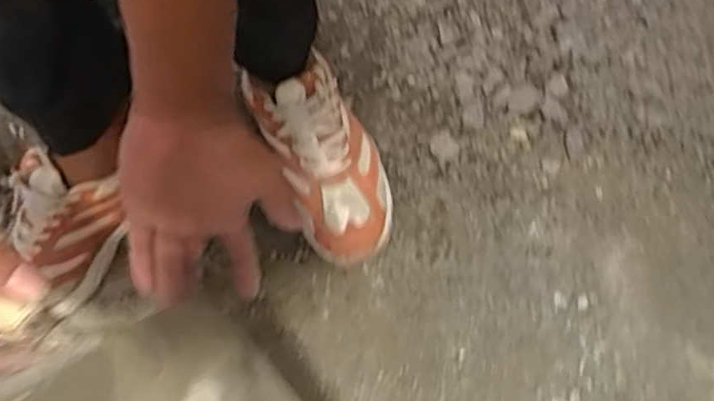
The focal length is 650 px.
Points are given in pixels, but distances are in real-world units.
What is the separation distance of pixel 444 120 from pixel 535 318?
26.3cm

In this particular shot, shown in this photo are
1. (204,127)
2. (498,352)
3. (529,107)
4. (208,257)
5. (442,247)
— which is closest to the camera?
(204,127)

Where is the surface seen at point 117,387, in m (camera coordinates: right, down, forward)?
(-0.134, 0.106, 0.368)

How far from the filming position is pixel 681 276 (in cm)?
68.8

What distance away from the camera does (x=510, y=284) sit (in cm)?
68.9

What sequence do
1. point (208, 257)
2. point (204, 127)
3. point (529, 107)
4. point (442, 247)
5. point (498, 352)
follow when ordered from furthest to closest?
point (529, 107) → point (442, 247) → point (498, 352) → point (208, 257) → point (204, 127)

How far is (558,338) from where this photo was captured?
657 mm

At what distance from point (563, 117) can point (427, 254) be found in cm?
24.3

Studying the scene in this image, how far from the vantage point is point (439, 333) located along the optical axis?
67.0 cm

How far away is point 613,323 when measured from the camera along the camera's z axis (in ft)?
2.165

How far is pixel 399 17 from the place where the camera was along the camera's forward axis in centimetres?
88.4

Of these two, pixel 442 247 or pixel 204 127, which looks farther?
pixel 442 247

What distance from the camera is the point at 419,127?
2.595ft

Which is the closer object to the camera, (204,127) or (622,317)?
(204,127)

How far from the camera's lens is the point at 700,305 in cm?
67.0

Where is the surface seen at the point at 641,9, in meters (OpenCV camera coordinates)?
(0.374, -0.248, 0.858)

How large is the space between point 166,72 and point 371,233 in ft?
1.053

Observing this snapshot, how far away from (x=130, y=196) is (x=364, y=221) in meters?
0.269

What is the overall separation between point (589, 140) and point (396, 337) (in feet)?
1.094

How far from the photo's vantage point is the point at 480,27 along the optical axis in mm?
871

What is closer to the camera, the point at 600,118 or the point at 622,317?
the point at 622,317

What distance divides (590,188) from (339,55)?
355 millimetres

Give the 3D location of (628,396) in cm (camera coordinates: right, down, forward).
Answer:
(27.0, 19.4, 62.0)
